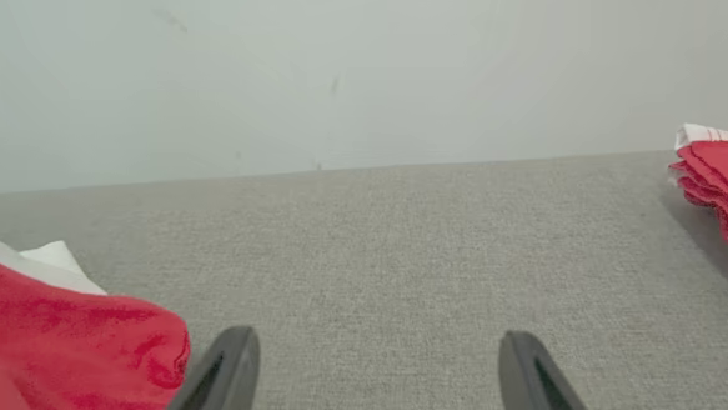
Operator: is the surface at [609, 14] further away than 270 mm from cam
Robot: yes
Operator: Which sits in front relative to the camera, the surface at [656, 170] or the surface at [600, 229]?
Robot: the surface at [600, 229]
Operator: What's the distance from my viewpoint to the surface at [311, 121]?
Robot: roughly 706 mm
